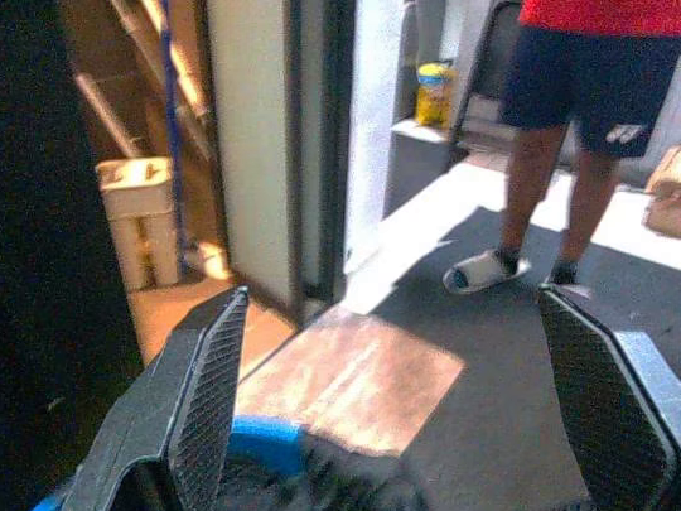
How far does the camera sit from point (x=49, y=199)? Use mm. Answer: 376
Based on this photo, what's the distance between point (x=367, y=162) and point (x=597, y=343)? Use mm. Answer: 1088
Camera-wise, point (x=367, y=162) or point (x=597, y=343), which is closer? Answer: point (x=597, y=343)
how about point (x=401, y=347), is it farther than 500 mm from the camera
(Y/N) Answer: Y
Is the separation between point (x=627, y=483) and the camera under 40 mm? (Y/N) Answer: N
